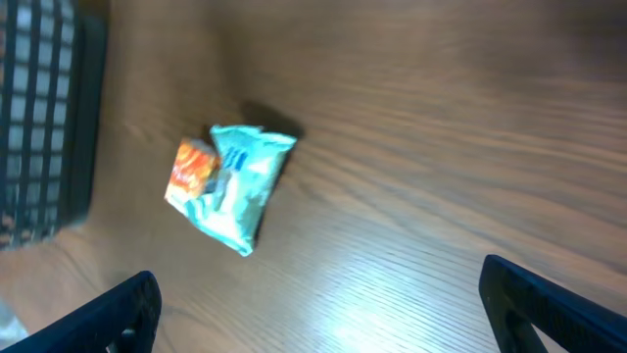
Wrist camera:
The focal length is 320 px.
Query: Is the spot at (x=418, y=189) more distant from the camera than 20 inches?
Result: No.
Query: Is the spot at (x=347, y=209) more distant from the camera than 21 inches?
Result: No.
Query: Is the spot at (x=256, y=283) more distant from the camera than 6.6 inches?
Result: Yes.
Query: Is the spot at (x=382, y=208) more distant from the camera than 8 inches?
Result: Yes.
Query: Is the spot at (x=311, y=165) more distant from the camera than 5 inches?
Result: Yes.
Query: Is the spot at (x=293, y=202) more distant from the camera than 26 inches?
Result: No.
